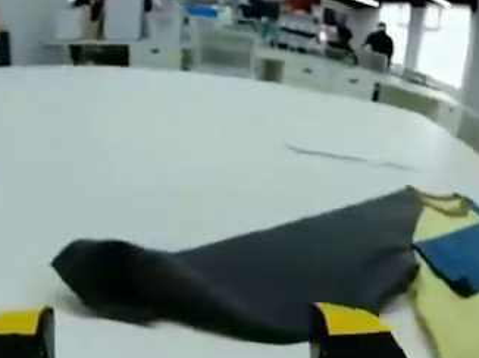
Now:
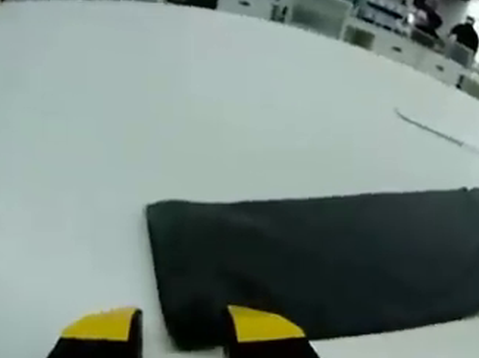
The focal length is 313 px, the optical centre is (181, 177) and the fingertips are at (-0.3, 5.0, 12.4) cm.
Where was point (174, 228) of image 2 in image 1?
[83, 263]
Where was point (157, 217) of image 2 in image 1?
[70, 256]
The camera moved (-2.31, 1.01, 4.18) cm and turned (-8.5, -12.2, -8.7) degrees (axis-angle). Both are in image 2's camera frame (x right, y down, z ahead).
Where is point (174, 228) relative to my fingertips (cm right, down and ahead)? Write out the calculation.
Match in image 1: (83, 263)
Lens distortion: too large to triangulate
Estimated depth: about 16.7 cm
Right of the camera = (x - centre x) * depth / focal length = (174 - 181) * 16.7 / 313 = -0.4 cm
Down from the camera = (y - centre y) * depth / focal length = (228 - 177) * 16.7 / 313 = 2.7 cm
Offset = (right, down, depth) - fingertips = (-0.4, 2.7, 16.7) - (-0.3, 5.0, 12.4) = (-0.1, -2.3, 4.3) cm
Would the fingertips close on that exact spot? no
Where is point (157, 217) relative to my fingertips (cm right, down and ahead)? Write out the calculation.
Match in image 1: (70, 256)
Lens distortion: too large to triangulate
Estimated depth: about 17.3 cm
Right of the camera = (x - centre x) * depth / focal length = (157 - 181) * 17.3 / 313 = -1.3 cm
Down from the camera = (y - centre y) * depth / focal length = (217 - 177) * 17.3 / 313 = 2.2 cm
Offset = (right, down, depth) - fingertips = (-1.3, 2.2, 17.3) - (-0.3, 5.0, 12.4) = (-1.0, -2.8, 4.9) cm
Would the fingertips close on that exact spot? no
